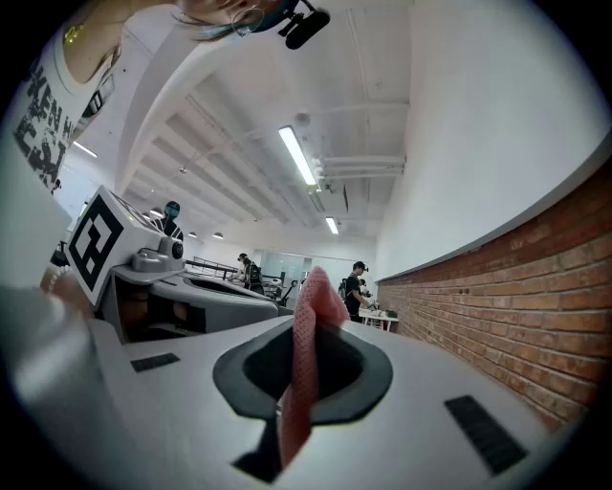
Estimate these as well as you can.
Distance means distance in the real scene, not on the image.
The distance from the point at [263, 128] to the point at [425, 177] is 2.39 m.
The depth of the point at [233, 139] is 2.10 m.
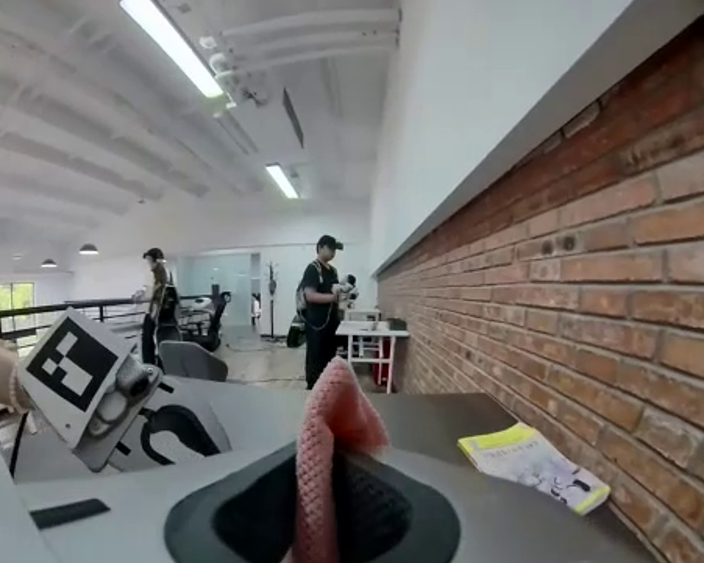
The distance from the point at [281, 148] to the point at [284, 164] is 0.74 m.
The depth of the point at [284, 164] is 3.61 m.
